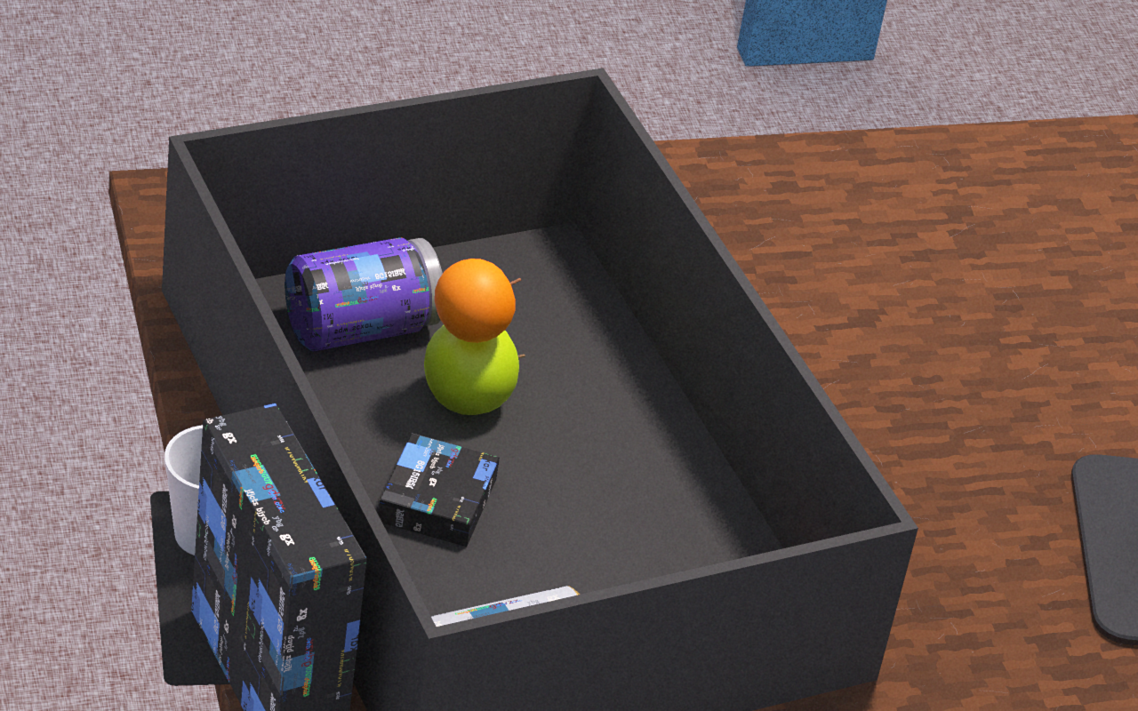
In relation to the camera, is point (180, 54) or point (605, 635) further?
point (180, 54)

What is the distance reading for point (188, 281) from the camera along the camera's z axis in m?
2.691

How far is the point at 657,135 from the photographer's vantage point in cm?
456.4

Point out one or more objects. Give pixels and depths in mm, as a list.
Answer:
- box (274, 568): 2280 mm

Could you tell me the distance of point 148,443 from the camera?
12.997ft

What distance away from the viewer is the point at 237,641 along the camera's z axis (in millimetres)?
2398

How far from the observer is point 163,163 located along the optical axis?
4.379 meters

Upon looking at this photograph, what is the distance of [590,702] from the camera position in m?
2.396

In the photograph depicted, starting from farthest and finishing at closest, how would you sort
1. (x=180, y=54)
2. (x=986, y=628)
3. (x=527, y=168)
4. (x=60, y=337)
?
(x=180, y=54), (x=60, y=337), (x=527, y=168), (x=986, y=628)

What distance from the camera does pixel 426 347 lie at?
275.8 centimetres

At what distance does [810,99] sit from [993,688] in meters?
2.233

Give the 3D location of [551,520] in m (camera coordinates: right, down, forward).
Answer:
(-0.014, 0.135, 2.615)

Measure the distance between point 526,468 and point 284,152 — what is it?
13.51 inches

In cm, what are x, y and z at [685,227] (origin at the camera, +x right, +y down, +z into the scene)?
(9.9, -10.8, 268.8)

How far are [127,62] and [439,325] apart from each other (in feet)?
6.156

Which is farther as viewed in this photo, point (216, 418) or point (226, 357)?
point (226, 357)

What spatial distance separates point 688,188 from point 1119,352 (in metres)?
0.427

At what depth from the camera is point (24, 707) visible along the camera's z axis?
3613 millimetres
